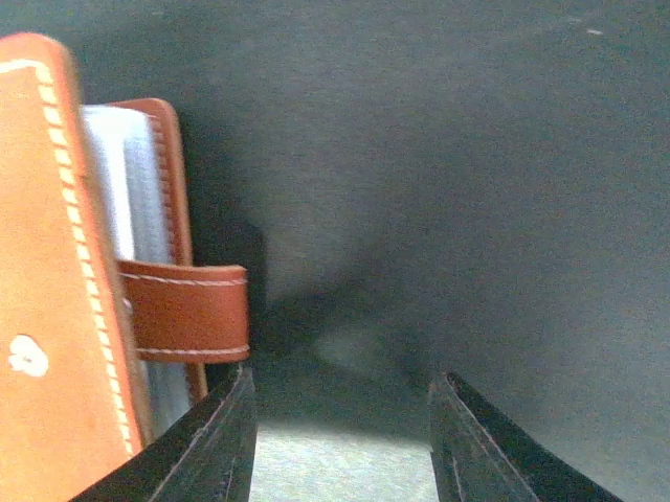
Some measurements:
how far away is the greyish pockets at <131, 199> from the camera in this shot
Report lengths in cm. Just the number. 8.2
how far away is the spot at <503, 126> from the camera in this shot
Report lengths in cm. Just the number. 9.0
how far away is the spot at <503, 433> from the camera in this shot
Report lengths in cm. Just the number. 6.2
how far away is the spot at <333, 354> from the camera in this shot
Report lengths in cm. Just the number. 10.4
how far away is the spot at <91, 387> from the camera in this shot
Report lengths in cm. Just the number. 7.0
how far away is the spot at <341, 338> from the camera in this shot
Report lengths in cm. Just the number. 10.3
